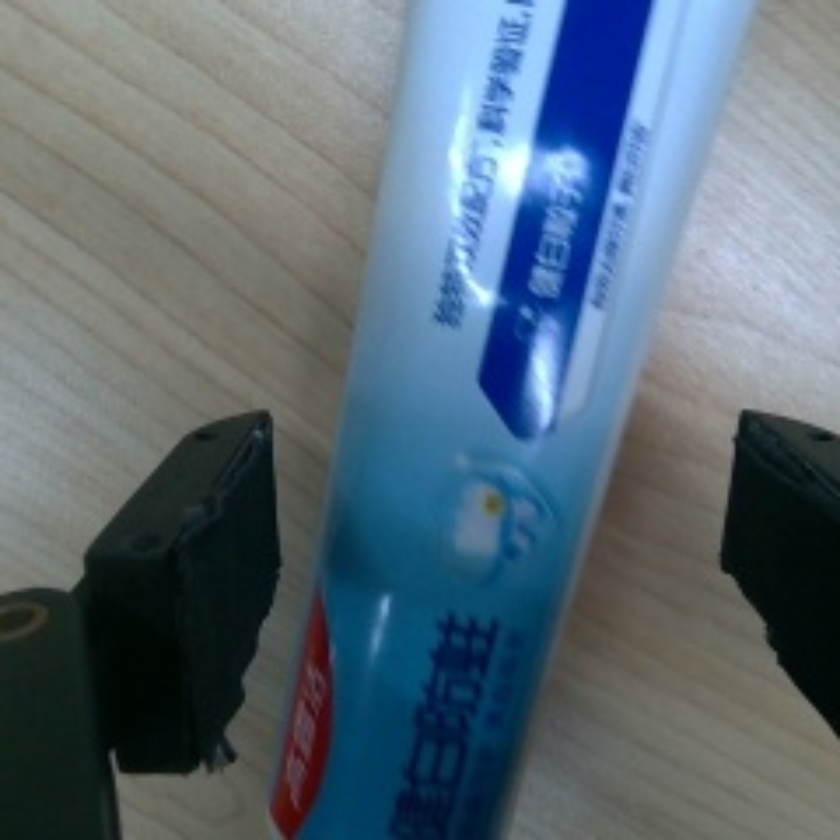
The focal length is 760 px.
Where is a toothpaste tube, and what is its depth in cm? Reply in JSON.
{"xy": [565, 92], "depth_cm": 9.5}
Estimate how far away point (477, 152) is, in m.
0.10
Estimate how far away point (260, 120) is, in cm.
12.3
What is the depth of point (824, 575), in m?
0.08
